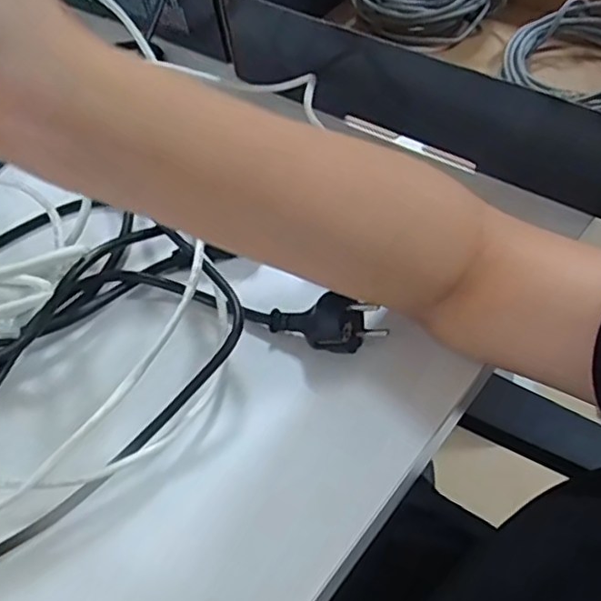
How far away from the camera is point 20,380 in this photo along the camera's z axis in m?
0.378

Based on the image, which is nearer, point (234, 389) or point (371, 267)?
point (371, 267)

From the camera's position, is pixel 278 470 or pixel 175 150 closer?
pixel 175 150

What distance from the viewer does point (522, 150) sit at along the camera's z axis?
0.424 metres

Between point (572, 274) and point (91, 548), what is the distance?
257mm

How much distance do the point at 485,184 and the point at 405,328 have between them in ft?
0.495

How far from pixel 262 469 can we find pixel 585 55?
0.435 meters

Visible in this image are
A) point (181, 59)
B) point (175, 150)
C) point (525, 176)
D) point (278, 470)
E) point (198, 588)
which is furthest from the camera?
point (181, 59)

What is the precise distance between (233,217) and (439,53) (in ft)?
1.198

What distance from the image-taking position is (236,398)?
0.352 metres

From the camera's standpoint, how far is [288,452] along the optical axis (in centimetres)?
33.0

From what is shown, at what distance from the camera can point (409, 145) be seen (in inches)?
18.65

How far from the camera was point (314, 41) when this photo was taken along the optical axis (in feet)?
1.783

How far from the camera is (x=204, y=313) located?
1.286 ft

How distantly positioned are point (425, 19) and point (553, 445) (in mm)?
365

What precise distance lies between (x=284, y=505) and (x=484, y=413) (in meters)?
0.242

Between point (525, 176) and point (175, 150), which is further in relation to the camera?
point (525, 176)

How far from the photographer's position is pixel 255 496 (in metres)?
0.319

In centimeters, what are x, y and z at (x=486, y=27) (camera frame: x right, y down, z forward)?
(16.6, -24.2, 56.1)

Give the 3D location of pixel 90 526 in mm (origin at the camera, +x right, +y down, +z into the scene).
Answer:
(-97, 106, 314)

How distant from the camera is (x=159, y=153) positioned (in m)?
0.230

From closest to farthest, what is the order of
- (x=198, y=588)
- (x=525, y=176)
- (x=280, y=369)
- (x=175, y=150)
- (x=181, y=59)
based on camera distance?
(x=175, y=150)
(x=198, y=588)
(x=280, y=369)
(x=525, y=176)
(x=181, y=59)

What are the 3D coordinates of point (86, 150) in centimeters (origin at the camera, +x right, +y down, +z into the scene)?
(-6.9, -4.9, 22.0)
